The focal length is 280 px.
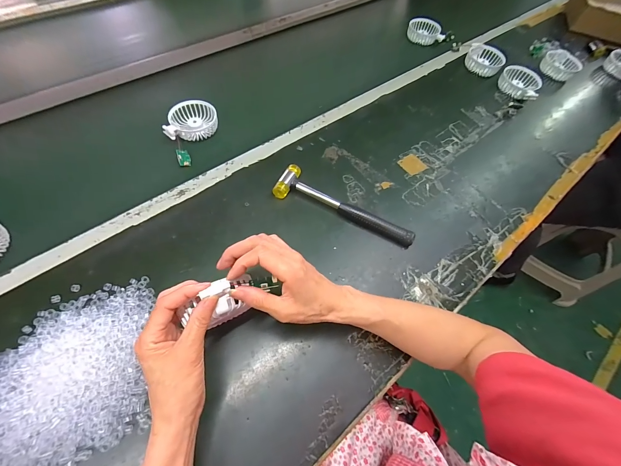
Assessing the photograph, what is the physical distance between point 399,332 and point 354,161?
0.318m

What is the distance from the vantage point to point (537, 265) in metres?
1.097

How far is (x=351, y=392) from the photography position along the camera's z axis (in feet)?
1.152

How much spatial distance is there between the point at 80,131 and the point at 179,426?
0.709m

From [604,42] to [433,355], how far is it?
1.088 m

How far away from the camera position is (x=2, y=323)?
35.0 cm

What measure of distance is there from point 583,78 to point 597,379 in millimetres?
1112

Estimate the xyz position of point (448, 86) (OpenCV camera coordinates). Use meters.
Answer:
(0.338, -0.356, 0.683)

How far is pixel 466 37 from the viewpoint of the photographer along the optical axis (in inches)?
32.56

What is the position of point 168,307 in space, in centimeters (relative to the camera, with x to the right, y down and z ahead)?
(-13.6, 7.1, 26.8)

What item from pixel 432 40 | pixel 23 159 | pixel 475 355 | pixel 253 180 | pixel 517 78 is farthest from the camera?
pixel 432 40

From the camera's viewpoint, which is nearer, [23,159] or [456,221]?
[456,221]

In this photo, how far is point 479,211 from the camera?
50.7 cm

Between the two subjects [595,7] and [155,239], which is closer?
[155,239]

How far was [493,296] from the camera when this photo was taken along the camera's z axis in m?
1.149

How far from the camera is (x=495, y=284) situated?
115.9 cm

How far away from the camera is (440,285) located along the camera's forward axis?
42.9 cm

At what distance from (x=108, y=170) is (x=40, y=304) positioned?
452 mm

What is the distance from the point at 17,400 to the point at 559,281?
60.35 inches

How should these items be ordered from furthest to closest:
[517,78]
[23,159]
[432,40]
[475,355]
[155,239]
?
[432,40] → [517,78] → [23,159] → [155,239] → [475,355]

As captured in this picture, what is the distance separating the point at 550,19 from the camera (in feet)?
2.902

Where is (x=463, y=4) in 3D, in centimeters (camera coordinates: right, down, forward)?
(54.8, -81.7, 100.2)
